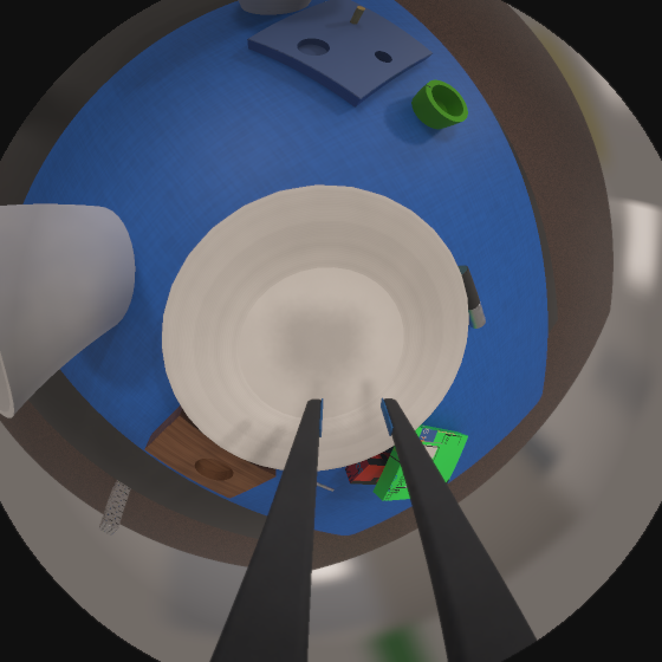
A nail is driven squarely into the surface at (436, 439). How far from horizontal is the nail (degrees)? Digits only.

66

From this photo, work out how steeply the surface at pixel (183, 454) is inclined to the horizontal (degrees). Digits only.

0

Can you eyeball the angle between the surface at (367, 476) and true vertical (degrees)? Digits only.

89

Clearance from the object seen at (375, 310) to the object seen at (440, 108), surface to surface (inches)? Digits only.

2.9

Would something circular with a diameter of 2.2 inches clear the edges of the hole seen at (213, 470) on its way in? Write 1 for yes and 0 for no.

0

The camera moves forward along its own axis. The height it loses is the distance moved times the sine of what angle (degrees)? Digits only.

64

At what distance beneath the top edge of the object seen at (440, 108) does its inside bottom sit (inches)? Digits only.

0.6

